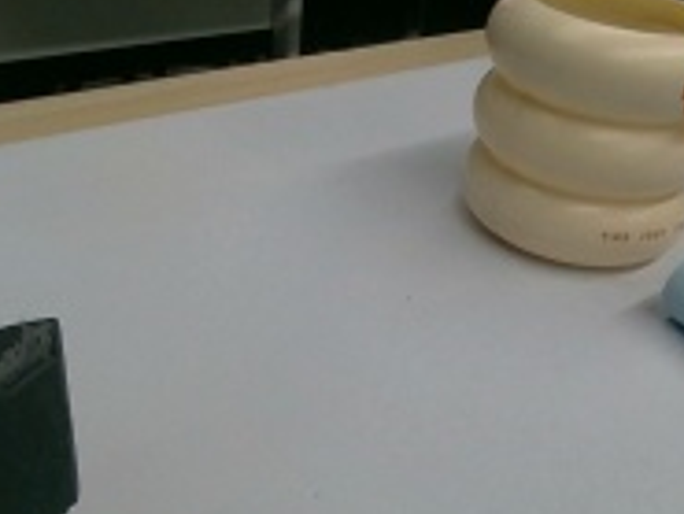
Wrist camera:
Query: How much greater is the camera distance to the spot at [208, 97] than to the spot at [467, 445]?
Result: 0.270 m
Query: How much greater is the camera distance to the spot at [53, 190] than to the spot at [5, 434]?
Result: 0.282 m
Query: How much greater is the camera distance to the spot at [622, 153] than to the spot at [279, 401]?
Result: 0.048 m
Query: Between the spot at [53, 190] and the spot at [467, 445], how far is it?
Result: 0.216 m
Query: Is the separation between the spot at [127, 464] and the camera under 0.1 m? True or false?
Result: False
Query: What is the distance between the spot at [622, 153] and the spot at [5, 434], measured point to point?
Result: 0.273 m
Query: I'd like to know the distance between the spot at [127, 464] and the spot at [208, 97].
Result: 0.328 m
